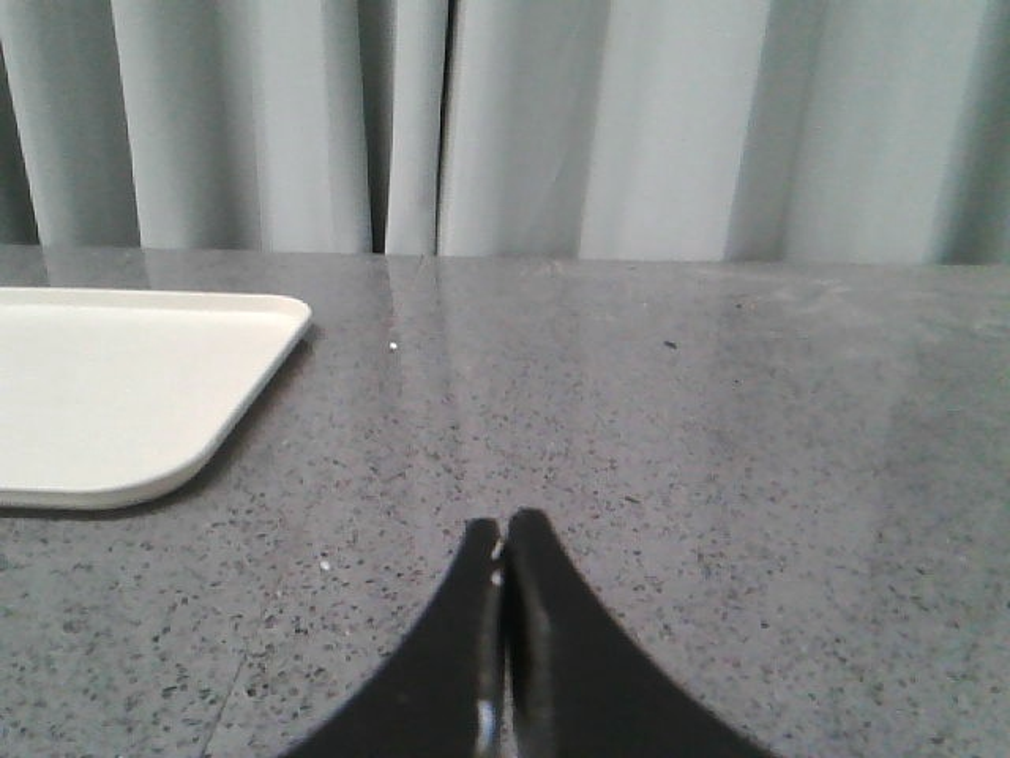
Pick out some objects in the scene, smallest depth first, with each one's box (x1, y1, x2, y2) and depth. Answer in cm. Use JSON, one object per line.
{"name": "white cutting board", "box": [0, 289, 311, 508], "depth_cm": 37.1}
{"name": "white curtain", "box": [0, 0, 1010, 262], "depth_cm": 59.2}

